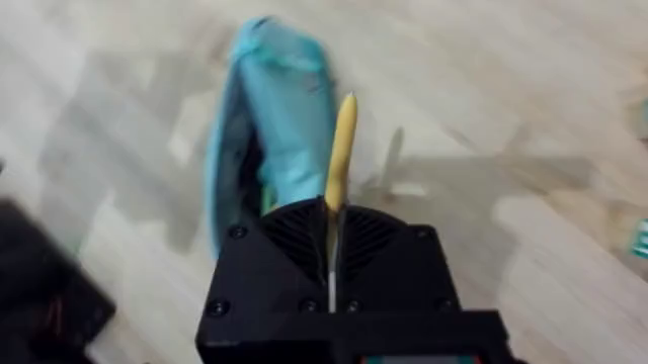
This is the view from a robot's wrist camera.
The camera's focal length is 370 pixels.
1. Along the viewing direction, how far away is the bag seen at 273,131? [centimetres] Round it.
28
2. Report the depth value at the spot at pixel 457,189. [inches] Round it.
13
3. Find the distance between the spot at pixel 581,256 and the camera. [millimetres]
317
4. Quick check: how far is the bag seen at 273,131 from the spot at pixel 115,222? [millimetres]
251
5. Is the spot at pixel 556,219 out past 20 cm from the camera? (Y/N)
Y
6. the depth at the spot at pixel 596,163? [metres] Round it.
0.31
